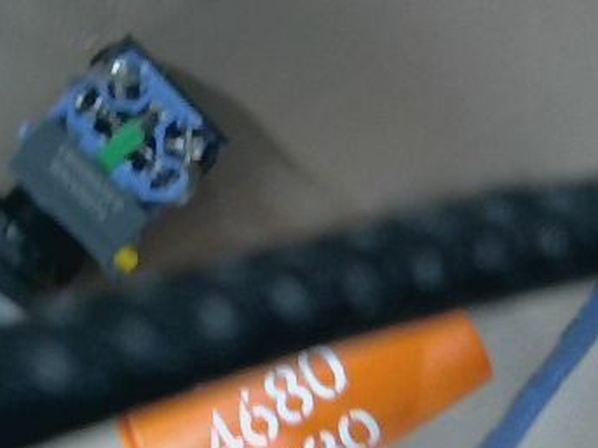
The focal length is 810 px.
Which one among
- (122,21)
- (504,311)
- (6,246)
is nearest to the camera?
(6,246)

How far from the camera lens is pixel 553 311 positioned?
23.6 centimetres

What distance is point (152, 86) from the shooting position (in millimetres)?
178

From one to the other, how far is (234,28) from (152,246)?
6.1cm

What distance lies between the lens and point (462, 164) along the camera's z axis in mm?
223

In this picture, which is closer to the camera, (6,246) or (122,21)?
(6,246)

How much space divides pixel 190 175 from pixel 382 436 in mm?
76

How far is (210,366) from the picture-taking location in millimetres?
187

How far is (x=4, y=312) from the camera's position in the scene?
18.0cm

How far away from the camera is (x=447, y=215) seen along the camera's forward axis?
224 mm

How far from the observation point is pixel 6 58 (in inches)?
7.82

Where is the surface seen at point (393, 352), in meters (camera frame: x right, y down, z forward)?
(0.021, 0.030, 0.187)

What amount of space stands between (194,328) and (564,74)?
0.120 metres

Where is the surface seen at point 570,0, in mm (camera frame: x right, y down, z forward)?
(72, -59, 221)

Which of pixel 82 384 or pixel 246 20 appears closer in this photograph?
pixel 82 384

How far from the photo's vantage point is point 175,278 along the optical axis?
20.8 centimetres

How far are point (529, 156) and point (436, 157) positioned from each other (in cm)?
2.6

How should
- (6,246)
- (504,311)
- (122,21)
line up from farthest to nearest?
1. (504,311)
2. (122,21)
3. (6,246)

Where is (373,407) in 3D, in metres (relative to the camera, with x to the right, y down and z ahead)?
(0.017, 0.042, 0.186)

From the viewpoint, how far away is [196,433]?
0.603ft
